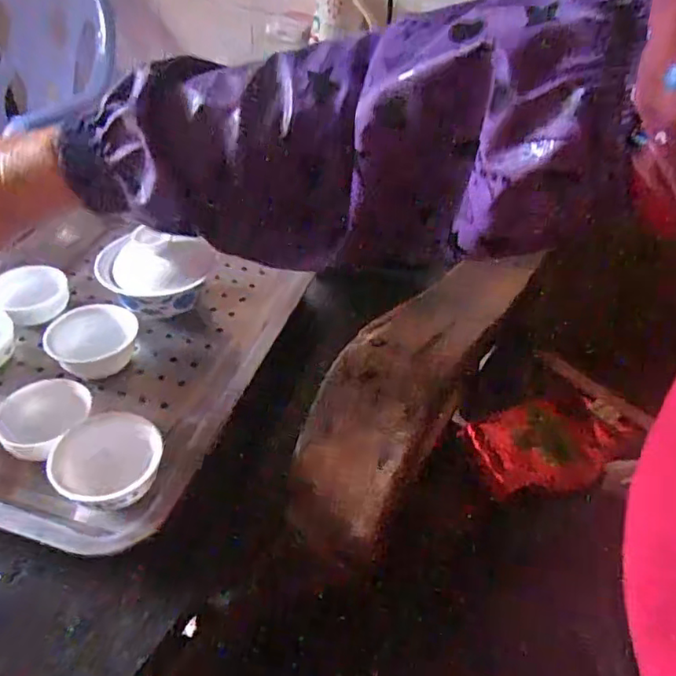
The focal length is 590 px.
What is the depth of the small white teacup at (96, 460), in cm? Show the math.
Edges: (46, 459), (161, 458)
True size ≈ 6.7 cm
Size in pixels = √((161 - 46)² + (459 - 458)²) = 115 px
Depth = focal length × true size / size in pixels = 590 × 6.7 / 115 = 34.4 cm
